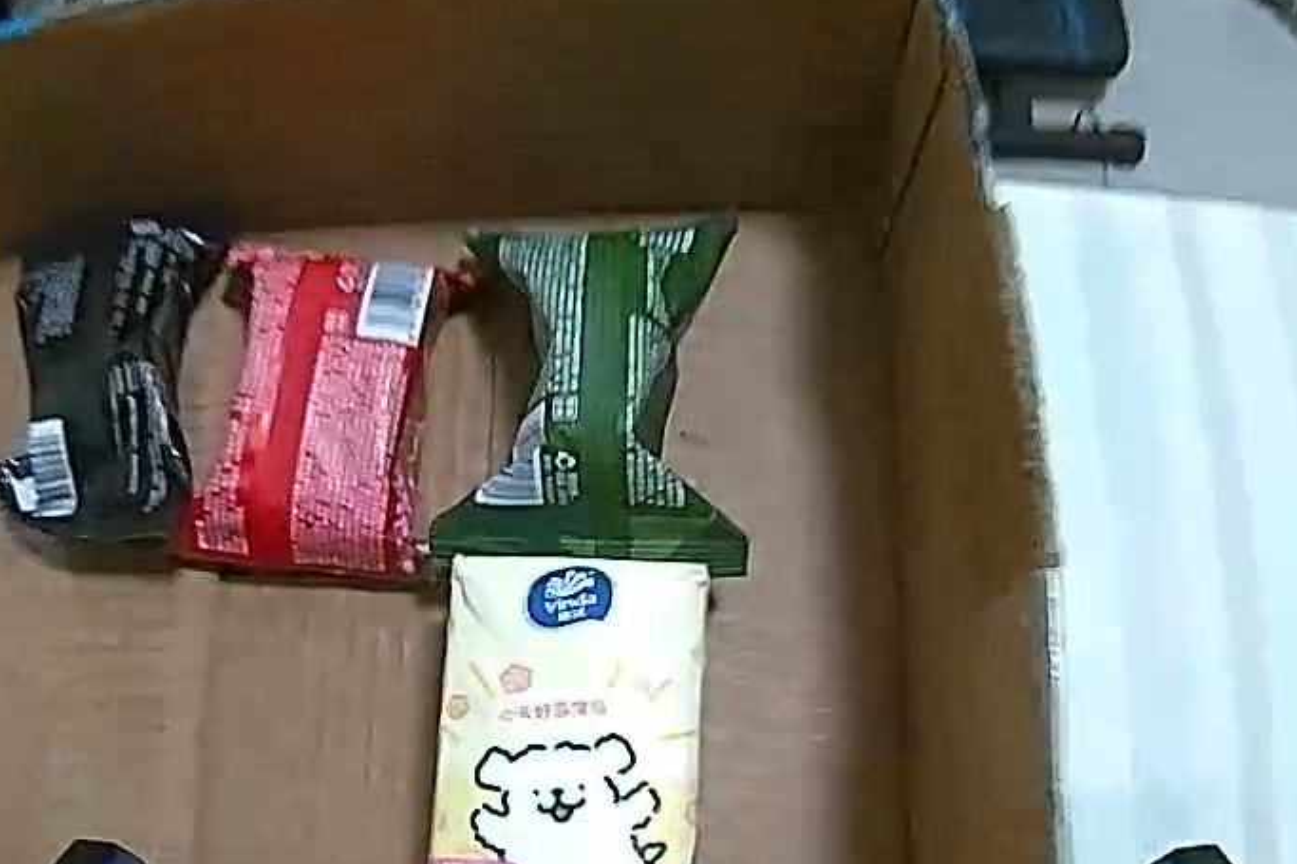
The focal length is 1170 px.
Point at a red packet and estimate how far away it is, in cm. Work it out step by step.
Location: (319, 447)
Edges: (294, 575), (329, 254)
Size in pixels = √((329 - 294)² + (575 - 254)²) = 323 px
Actual size ≈ 9.2 cm
Distance from the camera = focal length × actual size / size in pixels = 1170 × 9.2 / 323 = 33.3 cm
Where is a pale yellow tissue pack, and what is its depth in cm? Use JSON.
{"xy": [570, 770], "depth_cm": 26.0}
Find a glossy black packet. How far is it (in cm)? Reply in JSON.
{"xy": [101, 399], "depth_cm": 31.6}
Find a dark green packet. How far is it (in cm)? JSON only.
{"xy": [604, 409], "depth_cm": 28.0}
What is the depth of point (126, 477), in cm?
31.3
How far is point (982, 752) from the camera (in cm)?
24.2
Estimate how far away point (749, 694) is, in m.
0.32
